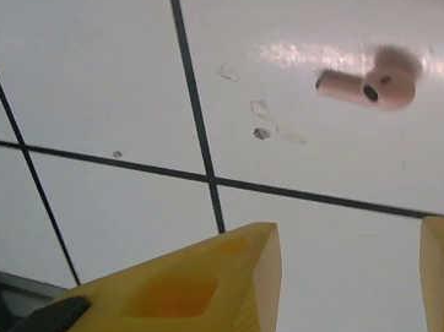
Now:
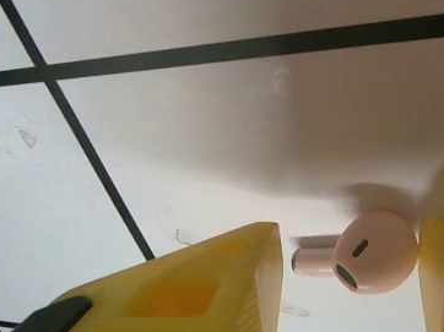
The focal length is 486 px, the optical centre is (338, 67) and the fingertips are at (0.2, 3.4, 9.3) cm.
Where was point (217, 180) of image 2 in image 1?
[268, 26]
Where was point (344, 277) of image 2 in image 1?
[367, 94]
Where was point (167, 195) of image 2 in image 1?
[223, 34]
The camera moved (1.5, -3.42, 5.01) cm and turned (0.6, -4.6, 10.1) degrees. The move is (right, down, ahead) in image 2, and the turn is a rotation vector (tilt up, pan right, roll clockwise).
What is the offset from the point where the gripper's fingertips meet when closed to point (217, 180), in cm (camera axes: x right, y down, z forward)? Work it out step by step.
Same point in image 1: (268, 26)
Lens distortion: small
Corrected for the turn = (268, 26) rotated by (-0.6, 4.6, -10.1) degrees = (302, 41)
Parallax in y = 41 − 180 = -139 px
Pixels from centre = 41 − 67 = -26 px
Depth = (focal length × move down − pixels from centre × move ahead) / parallax = (486 × (-3.42) − (-26) × 5.01) / (-139) = (-1662.12 − (-130.26)) / (-139) = -1531.86 / (-139) = 11.0 cm
Right of the camera = (x − centre x) × depth / focal length = (217 − 338) × 11.0 / 486 = -2.7 cm
Down from the camera = (y − centre y) × depth / focal length = (180 − 67) × 11.0 / 486 = 2.6 cm
From the fingertips = (right, down, depth) − fingertips = (-2.7, 2.6, 11.0) − (0.2, 3.4, 9.3) = (-2.9, -0.8, 1.7) cm
If I closed now, would that point be between the fingertips? no
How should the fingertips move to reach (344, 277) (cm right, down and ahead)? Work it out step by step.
Same point in image 1: (367, 94)
Lens distortion: small
Corrected for the turn = (367, 94) rotated by (-0.6, 4.6, -10.1) degrees = (411, 90)
Parallax in y = 90 − 277 = -187 px
Pixels from centre = 90 − 67 = 23 px
Depth = (focal length × move down − pixels from centre × move ahead) / parallax = (486 × (-3.42) − 23 × 5.01) / (-187) = (-1662.12 − 115.23) / (-187) = -1777.35 / (-187) = 9.5 cm
Right of the camera = (x − centre x) × depth / focal length = (344 − 338) × 9.5 / 486 = 0.1 cm
Down from the camera = (y − centre y) × depth / focal length = (277 − 67) × 9.5 / 486 = 4.1 cm
From the fingertips = (right, down, depth) − fingertips = (0.1, 4.1, 9.5) − (0.2, 3.4, 9.3) = (-0.1, 0.7, 0.2) cm
If I closed now, would that point be between the fingertips? yes
